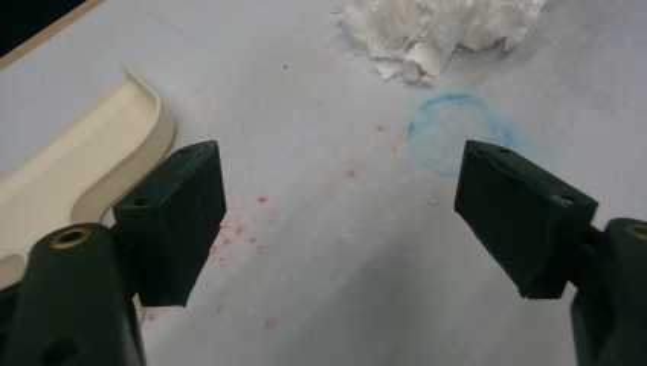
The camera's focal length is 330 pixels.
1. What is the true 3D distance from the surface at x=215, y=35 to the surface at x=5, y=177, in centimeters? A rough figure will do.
17cm
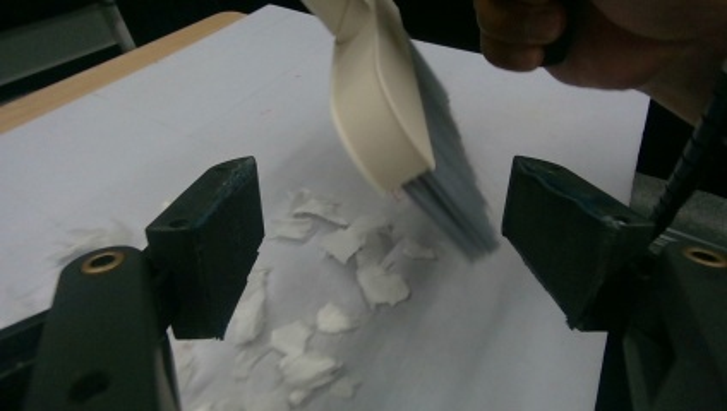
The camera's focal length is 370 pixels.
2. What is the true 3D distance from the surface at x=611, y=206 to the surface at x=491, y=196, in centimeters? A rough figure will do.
20cm
